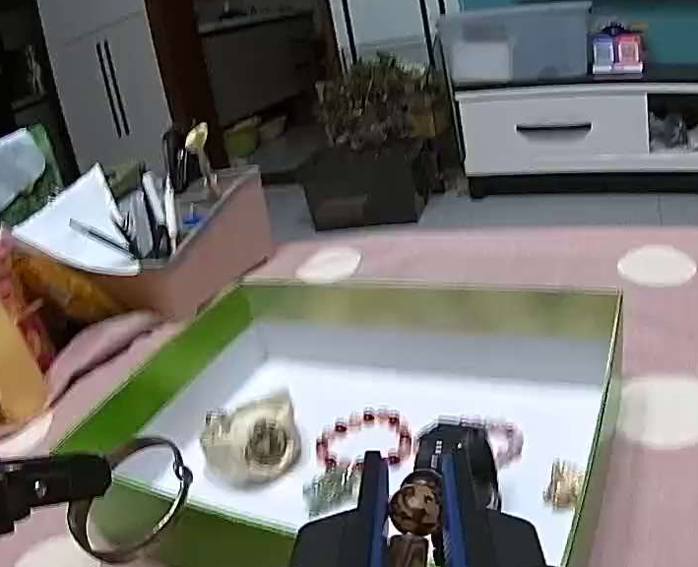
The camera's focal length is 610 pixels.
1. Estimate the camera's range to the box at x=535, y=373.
It's 37 centimeters away.
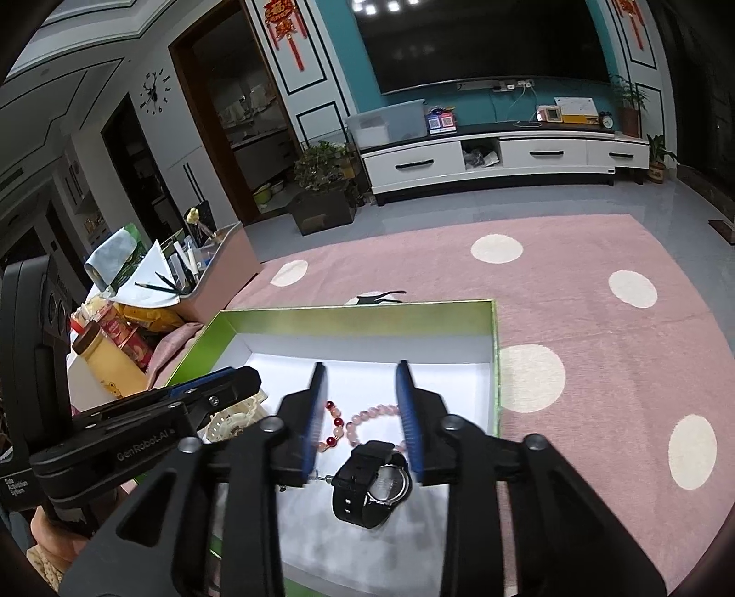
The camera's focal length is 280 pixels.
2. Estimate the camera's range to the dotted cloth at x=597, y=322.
It's 21 centimeters away.
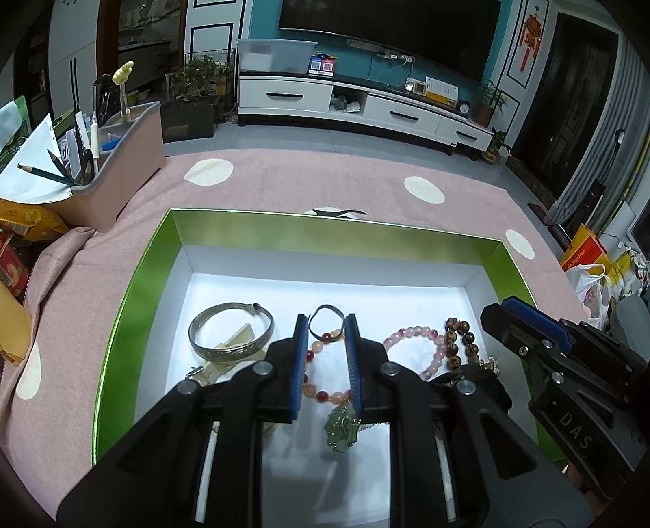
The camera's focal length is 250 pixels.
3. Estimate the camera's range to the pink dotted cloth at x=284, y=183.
It's 31 centimeters away.
